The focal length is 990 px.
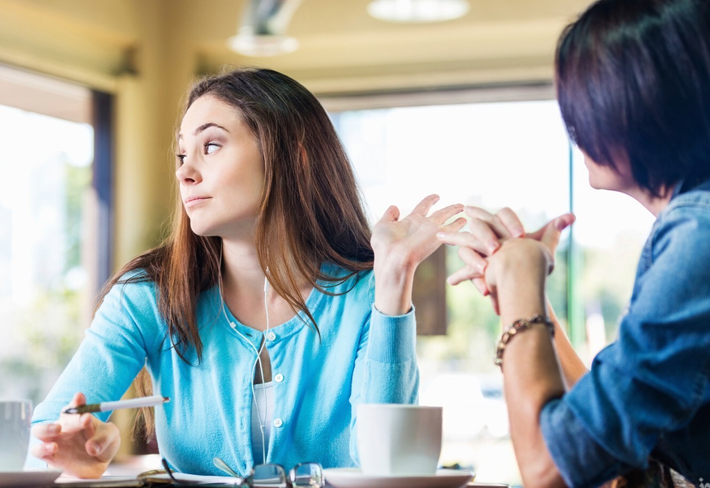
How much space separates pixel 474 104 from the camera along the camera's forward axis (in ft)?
17.7

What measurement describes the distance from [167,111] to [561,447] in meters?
4.82

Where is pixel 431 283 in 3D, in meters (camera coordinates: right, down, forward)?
(0.32, 0.16, 4.08)

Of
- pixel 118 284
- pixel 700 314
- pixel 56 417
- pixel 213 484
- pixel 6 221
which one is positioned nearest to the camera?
pixel 700 314

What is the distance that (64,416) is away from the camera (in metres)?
1.34

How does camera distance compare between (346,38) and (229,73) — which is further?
(346,38)

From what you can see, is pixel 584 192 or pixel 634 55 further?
pixel 584 192

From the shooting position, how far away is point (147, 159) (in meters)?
5.51

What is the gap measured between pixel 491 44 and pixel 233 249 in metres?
3.68

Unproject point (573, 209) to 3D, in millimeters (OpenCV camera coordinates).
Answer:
(1153, -184, 5190)

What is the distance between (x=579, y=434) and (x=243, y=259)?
927 mm

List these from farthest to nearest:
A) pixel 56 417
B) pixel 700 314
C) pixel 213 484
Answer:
1. pixel 56 417
2. pixel 213 484
3. pixel 700 314

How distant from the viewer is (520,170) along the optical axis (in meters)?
5.25

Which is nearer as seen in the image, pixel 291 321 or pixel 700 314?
pixel 700 314

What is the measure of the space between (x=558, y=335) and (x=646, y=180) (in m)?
0.32

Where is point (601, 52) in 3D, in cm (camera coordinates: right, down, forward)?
(29, -22, 114)

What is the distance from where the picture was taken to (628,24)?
113 centimetres

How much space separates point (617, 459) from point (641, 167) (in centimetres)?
35

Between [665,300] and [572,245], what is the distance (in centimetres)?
425

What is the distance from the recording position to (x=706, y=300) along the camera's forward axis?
1002mm

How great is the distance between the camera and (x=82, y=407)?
130cm

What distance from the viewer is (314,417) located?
1643 millimetres

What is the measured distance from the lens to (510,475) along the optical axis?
5.04 metres
